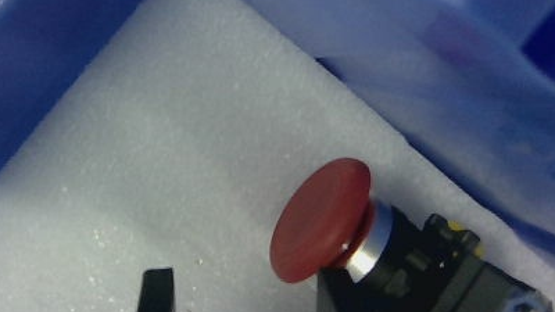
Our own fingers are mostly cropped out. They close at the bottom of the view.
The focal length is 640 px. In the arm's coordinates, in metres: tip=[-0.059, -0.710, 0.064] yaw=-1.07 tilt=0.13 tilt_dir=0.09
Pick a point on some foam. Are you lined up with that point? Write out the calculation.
Foam: at (168, 160)
Going straight down, the gripper lands at: (230, 265)
Error right in the picture ~ -0.018 m
Error up in the picture ~ 0.033 m
Picture right, in the arm's axes = (cos(yaw), sin(yaw)) = (cos(-1.07), sin(-1.07)) = (0.480, -0.877)
Picture up, in the arm's axes = (-sin(yaw), cos(yaw)) = (0.877, 0.480)
Move = error right * picture right + error up * picture up = -0.018 * (0.480, -0.877) + 0.033 * (0.877, 0.480) = (0.020, 0.032) m
Target = tip + move = (-0.059, -0.710) + (0.020, 0.032) = (-0.039, -0.678) m
Length of the move = sqrt(0.020**2 + 0.032**2) = 0.038 m
Lined up (within 0.02 m)? 0.038 >= 0.02, so no
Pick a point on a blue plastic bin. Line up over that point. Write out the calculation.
Blue plastic bin: at (423, 7)
Going straight down, the gripper lands at: (230, 265)
Error right in the picture ~ 0.021 m
Error up in the picture ~ 0.067 m
Picture right, in the arm's axes = (cos(yaw), sin(yaw)) = (cos(-1.07), sin(-1.07)) = (0.480, -0.877)
Picture up, in the arm's axes = (-sin(yaw), cos(yaw)) = (0.877, 0.480)
Move = error right * picture right + error up * picture up = 0.021 * (0.480, -0.877) + 0.067 * (0.877, 0.480) = (0.069, 0.014) m
Target = tip + move = (-0.059, -0.710) + (0.069, 0.014) = (0.010, -0.696) m
Length of the move = sqrt(0.069**2 + 0.014**2) = 0.070 m
Lined up to begin with (within 0.02 m)? 0.070 >= 0.02, so no
